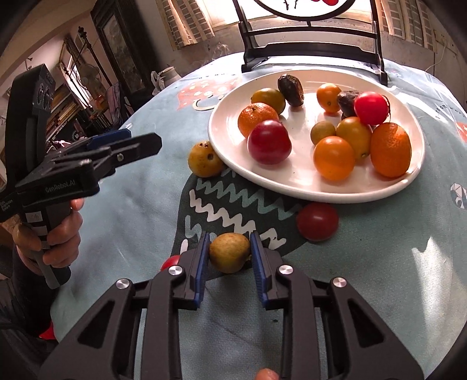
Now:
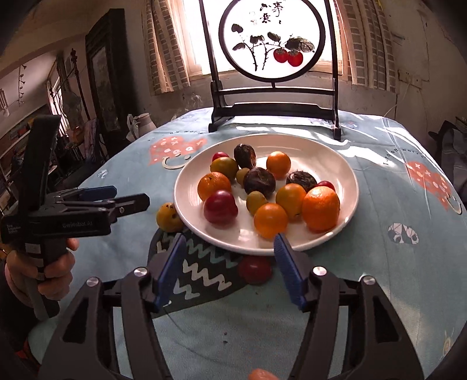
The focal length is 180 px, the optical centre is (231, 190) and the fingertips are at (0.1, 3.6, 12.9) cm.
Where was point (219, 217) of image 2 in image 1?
[268, 154]
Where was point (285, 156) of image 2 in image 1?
[337, 89]
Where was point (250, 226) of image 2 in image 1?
[306, 166]
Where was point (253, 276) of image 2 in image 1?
[315, 230]
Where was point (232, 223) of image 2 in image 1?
[284, 162]
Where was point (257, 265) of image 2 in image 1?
[322, 216]
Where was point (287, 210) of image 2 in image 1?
[354, 147]
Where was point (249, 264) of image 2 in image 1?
[311, 214]
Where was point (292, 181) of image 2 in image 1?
[354, 114]
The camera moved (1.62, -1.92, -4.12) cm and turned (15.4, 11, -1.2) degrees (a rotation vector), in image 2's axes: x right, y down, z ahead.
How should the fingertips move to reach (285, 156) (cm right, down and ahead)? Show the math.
Match in image 1: (337, 89)
Lens distortion: too large to triangulate
Depth by eye ≈ 25.1 cm
Right of the camera ≈ 7.8 cm
Down from the camera ≈ -5.0 cm
From the fingertips = (right, down, depth) - fingertips = (7.8, -5.0, 25.1) - (0.1, 3.6, 12.9) = (7.7, -8.6, 12.2) cm
Is that point where the fingertips would close? no
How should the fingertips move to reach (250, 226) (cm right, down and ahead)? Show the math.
Match in image 1: (306, 166)
Lens distortion: too large to triangulate
Depth by eye ≈ 20.4 cm
Right of the camera = (x - centre x) · depth / focal length = (250 - 231) · 20.4 / 180 = 2.2 cm
Down from the camera = (y - centre y) · depth / focal length = (226 - 190) · 20.4 / 180 = 4.1 cm
From the fingertips = (right, down, depth) - fingertips = (2.2, 4.1, 20.4) - (0.1, 3.6, 12.9) = (2.1, 0.5, 7.5) cm
Is that point where the fingertips would close? no
